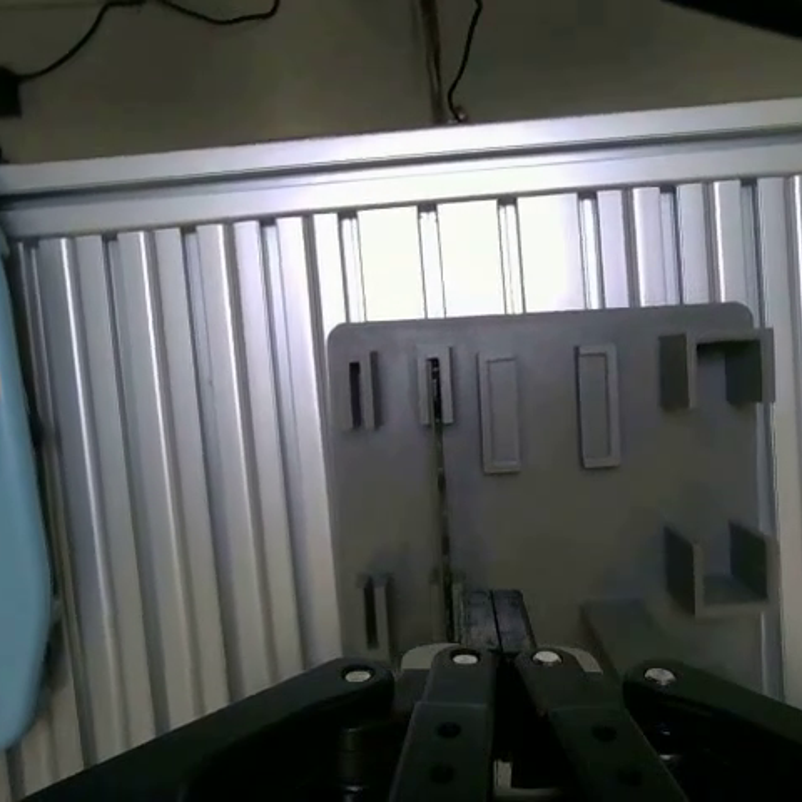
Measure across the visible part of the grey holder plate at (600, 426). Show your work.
True size: about 20.8 cm
Edge pixels: (333, 493), (755, 468)
Size in pixels = sqrt((755 - 333)^2 + (493 - 468)^2) = 423 px
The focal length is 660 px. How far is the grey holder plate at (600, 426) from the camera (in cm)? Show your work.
Distance from the camera = focal length * true size / size in pixels = 660 * 20.8 / 423 = 32.5 cm
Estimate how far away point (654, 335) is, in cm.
31.8
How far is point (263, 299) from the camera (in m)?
0.327
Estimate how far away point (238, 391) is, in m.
0.329
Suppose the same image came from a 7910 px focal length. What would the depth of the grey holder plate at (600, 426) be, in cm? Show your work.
Distance from the camera = focal length * true size / size in pixels = 7910 * 20.8 / 423 = 389.0 cm
